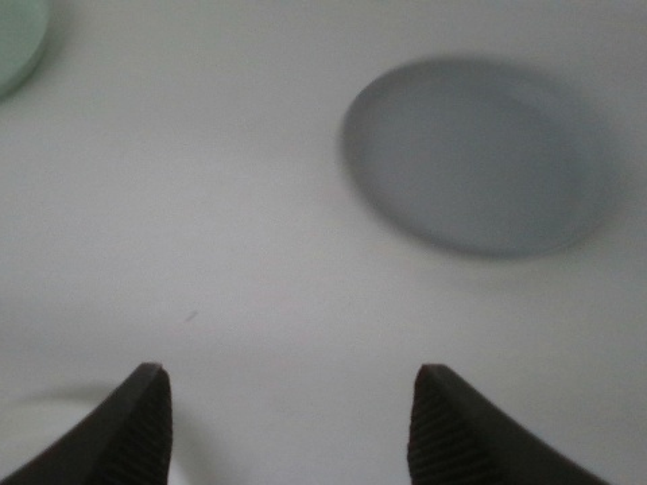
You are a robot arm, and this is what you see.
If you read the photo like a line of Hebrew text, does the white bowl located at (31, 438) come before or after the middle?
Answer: After
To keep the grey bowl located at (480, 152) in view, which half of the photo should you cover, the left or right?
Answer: Left
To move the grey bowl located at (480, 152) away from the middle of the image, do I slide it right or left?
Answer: Right
